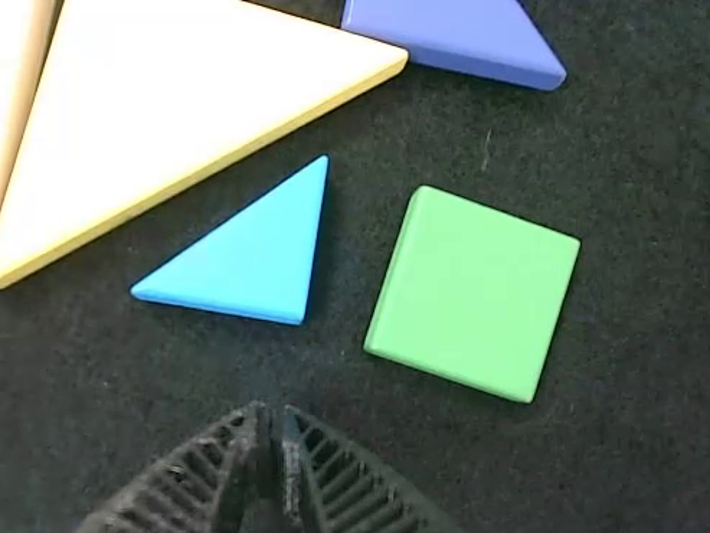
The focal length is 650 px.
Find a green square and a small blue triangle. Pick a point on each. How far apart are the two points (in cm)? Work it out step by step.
Green square: at (477, 274), depth ≈ 13.1 cm
Small blue triangle: at (246, 270), depth ≈ 12.9 cm
Offset in the image plane ≈ 4.6 cm
Depth offset = 13.1 − 12.9 = 0.2 cm
Distance = √(offset in the image plane² + depth offset²) = √(4.6² + 0.2²) = 4.6 cm
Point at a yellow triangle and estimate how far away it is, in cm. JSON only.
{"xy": [160, 92], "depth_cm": 13.2}
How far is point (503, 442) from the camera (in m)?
0.137
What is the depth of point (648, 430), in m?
0.140
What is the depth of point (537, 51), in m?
0.137
